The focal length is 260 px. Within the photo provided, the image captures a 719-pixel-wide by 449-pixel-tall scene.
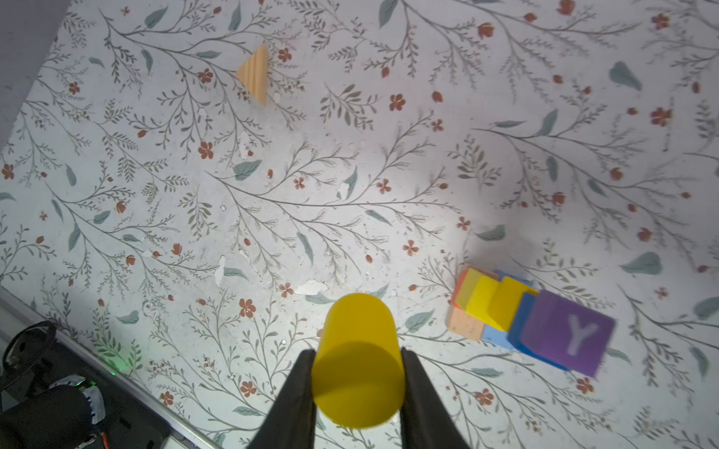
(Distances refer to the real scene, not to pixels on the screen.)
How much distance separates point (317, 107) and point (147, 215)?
0.22 meters

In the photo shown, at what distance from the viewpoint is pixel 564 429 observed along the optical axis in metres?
0.24

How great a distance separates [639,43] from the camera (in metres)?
0.23

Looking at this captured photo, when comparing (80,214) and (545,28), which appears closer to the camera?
(545,28)

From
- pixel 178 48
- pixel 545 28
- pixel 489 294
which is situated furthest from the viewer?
pixel 178 48

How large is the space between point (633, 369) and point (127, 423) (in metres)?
0.50

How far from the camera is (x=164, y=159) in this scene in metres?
0.28

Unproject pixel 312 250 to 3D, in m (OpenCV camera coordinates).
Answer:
(-0.048, 0.024, 0.264)

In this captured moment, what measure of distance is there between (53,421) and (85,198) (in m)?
0.20

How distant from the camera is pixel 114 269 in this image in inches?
11.28

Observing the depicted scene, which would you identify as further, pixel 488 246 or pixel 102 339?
pixel 102 339

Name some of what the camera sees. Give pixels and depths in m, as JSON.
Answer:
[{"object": "yellow cylinder", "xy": [357, 333], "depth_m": 0.080}, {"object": "tan triangular wedge", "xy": [253, 74], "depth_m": 0.256}, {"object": "wood block tower", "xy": [493, 304], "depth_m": 0.183}]

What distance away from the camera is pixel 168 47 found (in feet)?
0.92

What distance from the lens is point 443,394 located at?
250 millimetres

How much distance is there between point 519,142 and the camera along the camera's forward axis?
24.4 centimetres

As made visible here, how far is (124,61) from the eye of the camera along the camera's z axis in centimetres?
28.6

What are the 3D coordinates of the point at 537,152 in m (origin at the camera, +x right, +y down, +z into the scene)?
(0.167, -0.064, 0.242)

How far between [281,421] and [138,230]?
31.8 cm
